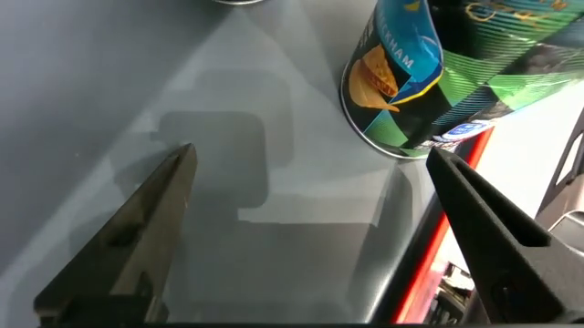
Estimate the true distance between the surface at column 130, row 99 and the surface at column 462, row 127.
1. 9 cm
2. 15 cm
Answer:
2
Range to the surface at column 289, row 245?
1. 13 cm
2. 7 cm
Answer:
1
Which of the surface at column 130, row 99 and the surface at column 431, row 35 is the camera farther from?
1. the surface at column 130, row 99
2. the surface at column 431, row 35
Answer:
1
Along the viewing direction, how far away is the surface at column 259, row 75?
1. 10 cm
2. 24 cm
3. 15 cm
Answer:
3
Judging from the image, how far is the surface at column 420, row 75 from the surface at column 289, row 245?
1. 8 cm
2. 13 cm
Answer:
1
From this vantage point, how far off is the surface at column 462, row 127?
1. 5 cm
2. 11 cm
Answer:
2
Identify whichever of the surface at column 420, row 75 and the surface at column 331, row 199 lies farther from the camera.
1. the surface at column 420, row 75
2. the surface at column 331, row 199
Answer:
2
